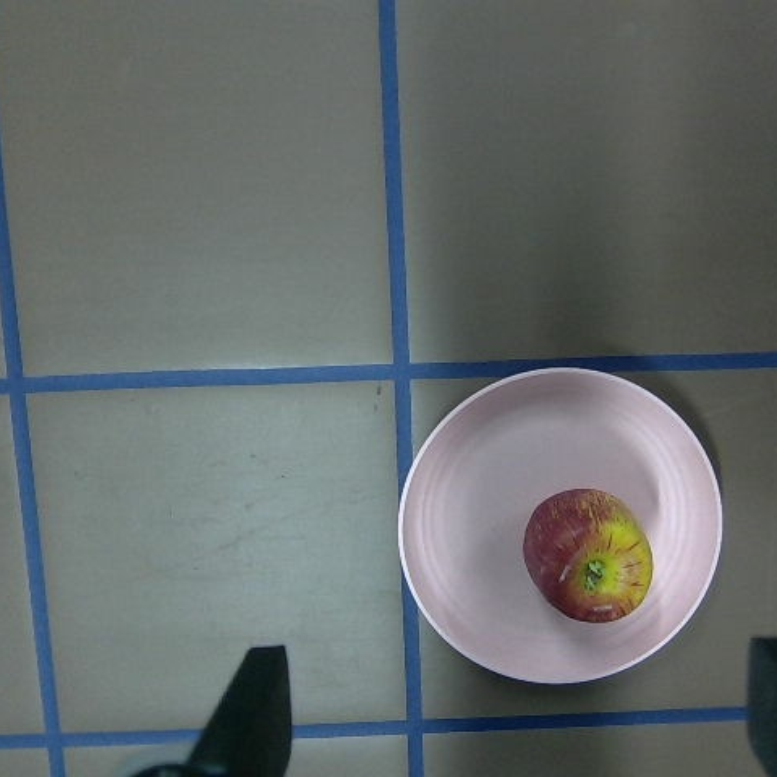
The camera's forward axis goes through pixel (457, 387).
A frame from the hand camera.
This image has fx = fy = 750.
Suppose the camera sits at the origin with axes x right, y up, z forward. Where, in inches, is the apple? (2.8, -3.4, 16.1)
